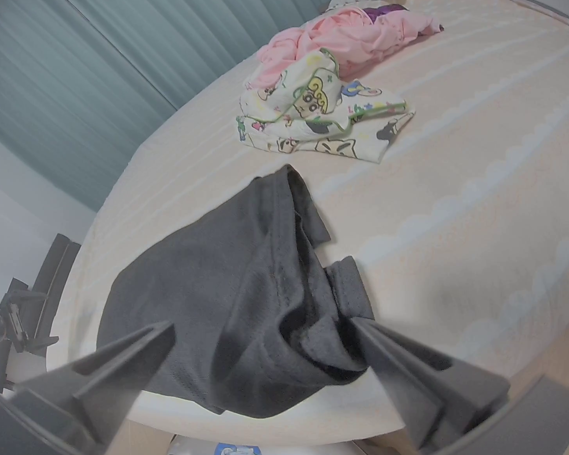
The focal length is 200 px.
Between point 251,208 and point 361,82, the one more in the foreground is point 251,208.
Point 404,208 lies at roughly 13.6 centimetres from the camera.
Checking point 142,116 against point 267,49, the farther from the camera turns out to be point 142,116.
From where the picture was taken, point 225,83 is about 74.8 centimetres away.
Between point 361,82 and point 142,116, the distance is 174.1 centimetres.
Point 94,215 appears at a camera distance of 172.3 centimetres.
